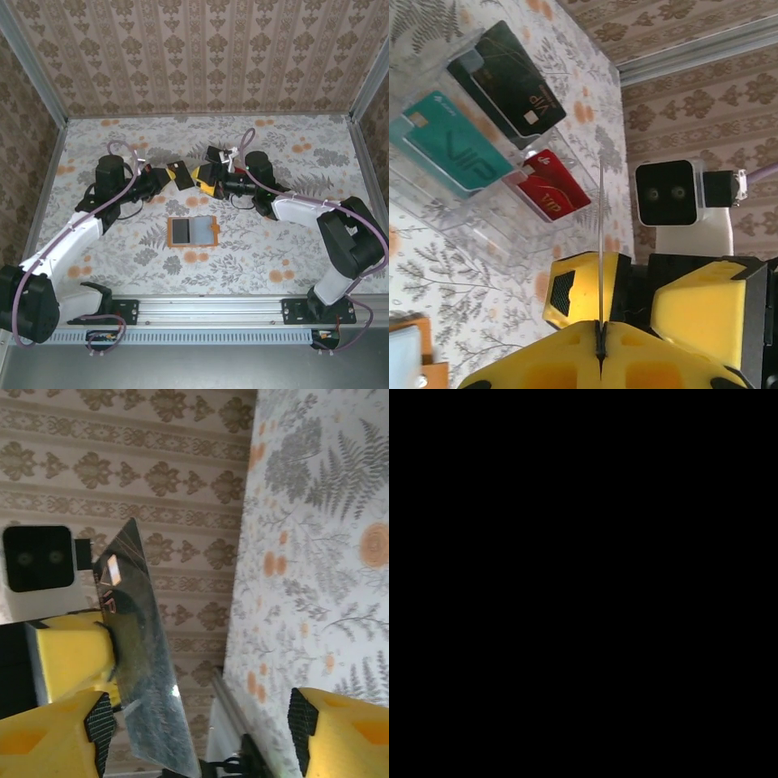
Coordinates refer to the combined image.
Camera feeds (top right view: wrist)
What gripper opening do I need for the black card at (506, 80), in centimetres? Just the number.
5.4
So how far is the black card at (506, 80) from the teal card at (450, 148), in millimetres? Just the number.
68
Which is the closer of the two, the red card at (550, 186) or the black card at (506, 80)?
black card
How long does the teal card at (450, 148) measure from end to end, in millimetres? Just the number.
88
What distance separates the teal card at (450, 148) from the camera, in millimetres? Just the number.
271
